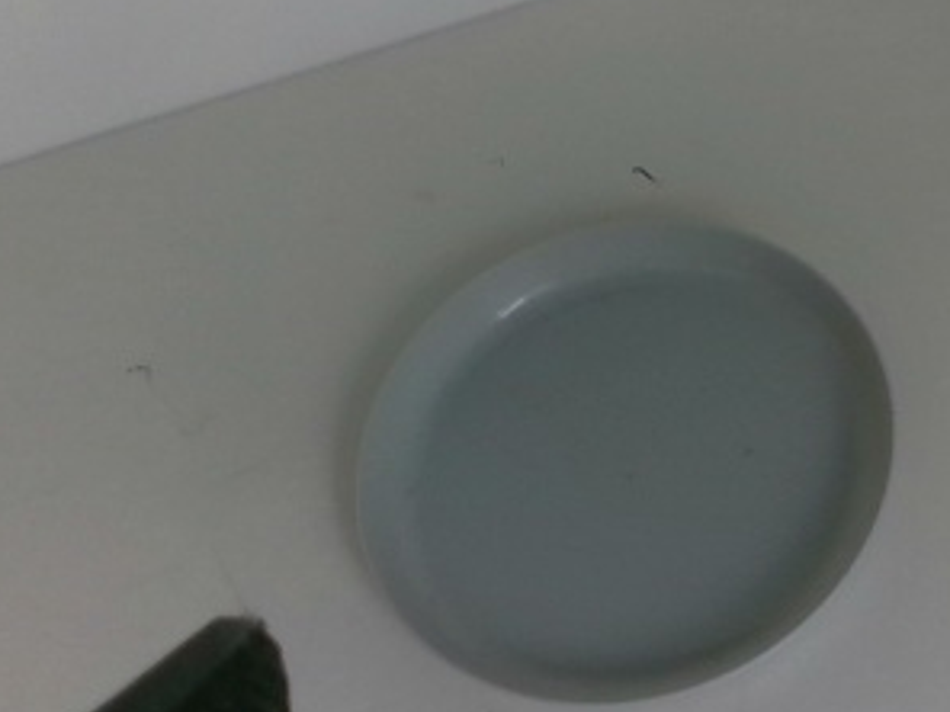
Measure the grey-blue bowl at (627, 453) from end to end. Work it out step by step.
Real size ≈ 18.2 cm
Edge pixels: (406, 616), (845, 303)
Apparent size = √((845 − 406)² + (616 − 303)²) = 539 px
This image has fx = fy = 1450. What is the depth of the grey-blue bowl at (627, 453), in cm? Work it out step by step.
Depth = focal length × real size / apparent size = 1450 × 18.2 / 539 = 49.0 cm
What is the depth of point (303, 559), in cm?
50.9
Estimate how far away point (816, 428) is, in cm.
49.0
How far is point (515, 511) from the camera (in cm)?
49.9
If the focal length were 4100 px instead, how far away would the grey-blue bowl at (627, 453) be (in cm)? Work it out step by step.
Depth = focal length × real size / apparent size = 4100 × 18.2 / 539 = 138.4 cm
